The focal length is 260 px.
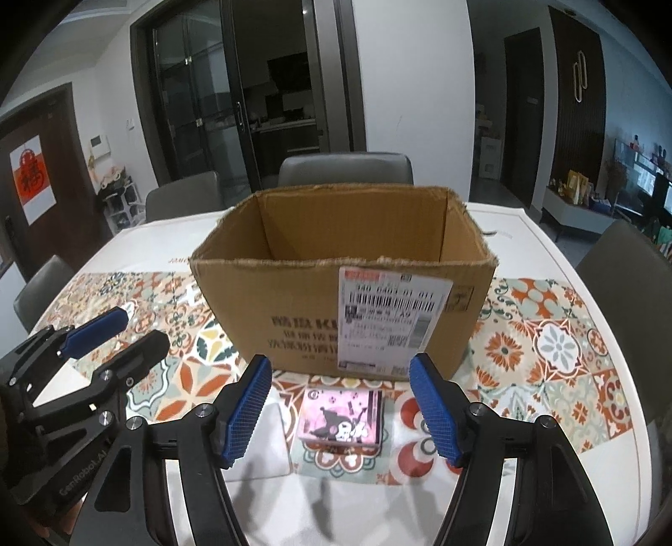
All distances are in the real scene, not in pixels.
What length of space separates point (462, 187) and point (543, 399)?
1.360m

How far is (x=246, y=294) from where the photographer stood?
7.53 inches

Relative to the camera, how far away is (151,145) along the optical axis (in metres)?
1.309

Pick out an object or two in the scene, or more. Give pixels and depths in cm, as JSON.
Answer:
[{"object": "patterned worktop", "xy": [546, 348], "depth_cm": 24.5}, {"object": "pink packet", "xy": [341, 419], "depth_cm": 20.0}, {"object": "cardboard box", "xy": [332, 306], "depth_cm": 18.4}]

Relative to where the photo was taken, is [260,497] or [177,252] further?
[177,252]

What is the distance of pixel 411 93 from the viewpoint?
0.982m

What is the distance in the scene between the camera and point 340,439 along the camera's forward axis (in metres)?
0.187

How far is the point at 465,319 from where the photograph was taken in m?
0.175

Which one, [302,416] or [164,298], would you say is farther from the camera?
[164,298]

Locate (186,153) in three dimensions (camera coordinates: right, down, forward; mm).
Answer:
(-1119, -994, 1454)

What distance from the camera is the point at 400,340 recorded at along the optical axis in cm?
20.0

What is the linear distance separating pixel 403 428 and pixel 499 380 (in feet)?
0.390

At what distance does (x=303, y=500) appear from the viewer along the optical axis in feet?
0.549

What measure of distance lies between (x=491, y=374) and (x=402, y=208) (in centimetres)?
20.9

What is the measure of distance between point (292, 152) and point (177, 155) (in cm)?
182.4

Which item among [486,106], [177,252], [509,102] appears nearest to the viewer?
[177,252]

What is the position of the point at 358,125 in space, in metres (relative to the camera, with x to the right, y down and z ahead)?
(0.099, -0.854, 1.155)

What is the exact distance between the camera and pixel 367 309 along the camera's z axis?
18.1cm
